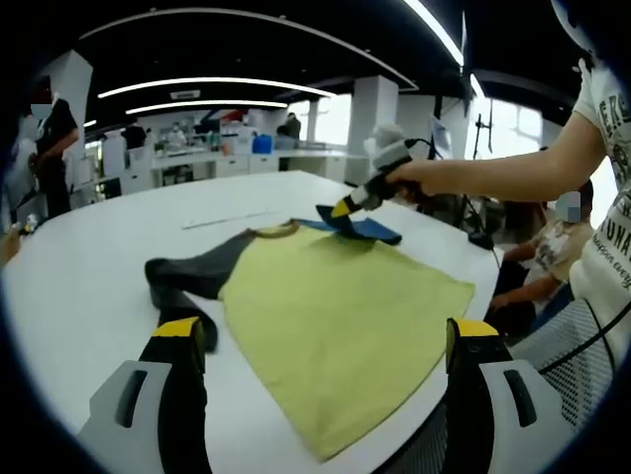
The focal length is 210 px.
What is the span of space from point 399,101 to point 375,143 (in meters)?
5.575

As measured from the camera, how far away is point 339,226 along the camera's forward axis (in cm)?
42.9

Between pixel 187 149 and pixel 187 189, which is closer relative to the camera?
pixel 187 189

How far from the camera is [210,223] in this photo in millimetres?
494

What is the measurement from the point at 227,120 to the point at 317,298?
635.9 cm

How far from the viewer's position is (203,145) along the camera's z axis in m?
4.688

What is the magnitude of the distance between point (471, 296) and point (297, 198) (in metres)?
0.611

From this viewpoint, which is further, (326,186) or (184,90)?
(184,90)

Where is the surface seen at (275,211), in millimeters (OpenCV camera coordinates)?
(-115, -73, 601)

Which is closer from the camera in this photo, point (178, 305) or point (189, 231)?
point (178, 305)

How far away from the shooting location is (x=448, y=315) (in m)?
0.258

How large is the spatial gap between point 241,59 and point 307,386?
16.311ft

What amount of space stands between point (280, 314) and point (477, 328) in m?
0.231

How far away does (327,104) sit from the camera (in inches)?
196.50

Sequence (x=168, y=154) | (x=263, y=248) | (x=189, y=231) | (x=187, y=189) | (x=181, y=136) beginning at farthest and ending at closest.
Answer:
(x=181, y=136) → (x=168, y=154) → (x=187, y=189) → (x=189, y=231) → (x=263, y=248)

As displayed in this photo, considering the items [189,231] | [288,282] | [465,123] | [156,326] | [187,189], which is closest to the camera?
[156,326]

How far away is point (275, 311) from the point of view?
26.4 cm

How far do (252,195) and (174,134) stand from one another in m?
5.593

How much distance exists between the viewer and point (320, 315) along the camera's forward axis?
0.265 metres

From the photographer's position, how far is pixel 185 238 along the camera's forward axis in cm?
41.7

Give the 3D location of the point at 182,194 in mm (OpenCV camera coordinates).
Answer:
(-536, -165, 714)

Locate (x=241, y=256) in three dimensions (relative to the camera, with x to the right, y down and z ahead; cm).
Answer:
(-13.8, 3.6, 37.2)

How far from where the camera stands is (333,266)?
1.216 ft
